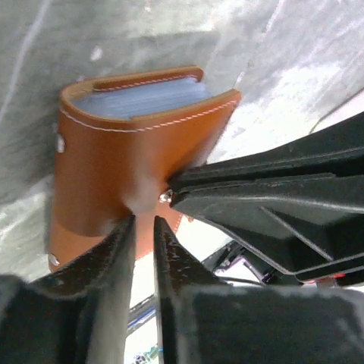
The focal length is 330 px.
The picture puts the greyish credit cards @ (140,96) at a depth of 11.9 cm.
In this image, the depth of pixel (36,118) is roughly 10.4 cm.
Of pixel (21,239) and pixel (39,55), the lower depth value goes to pixel (39,55).
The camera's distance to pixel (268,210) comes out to 13.5 cm.
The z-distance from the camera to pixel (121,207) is 13.1 cm.
